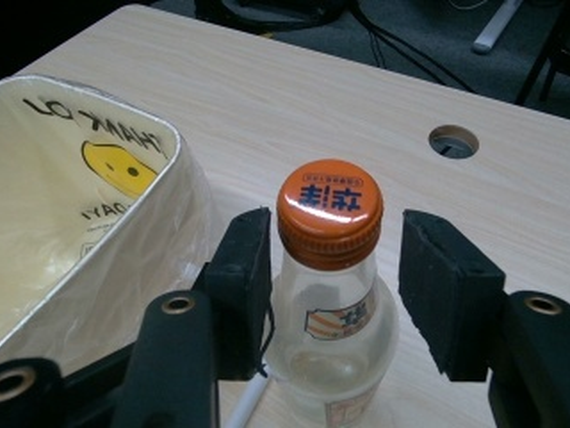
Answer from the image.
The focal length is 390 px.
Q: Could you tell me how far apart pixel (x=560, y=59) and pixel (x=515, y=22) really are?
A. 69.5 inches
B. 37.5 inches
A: B
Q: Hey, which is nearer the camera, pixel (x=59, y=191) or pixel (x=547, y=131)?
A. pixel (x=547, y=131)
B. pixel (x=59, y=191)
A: B
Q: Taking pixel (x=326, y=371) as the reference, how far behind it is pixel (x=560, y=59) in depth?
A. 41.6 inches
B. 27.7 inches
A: B
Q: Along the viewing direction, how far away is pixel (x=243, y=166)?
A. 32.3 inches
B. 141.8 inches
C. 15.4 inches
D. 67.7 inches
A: C
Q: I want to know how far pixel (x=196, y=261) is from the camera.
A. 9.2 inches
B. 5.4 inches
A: A
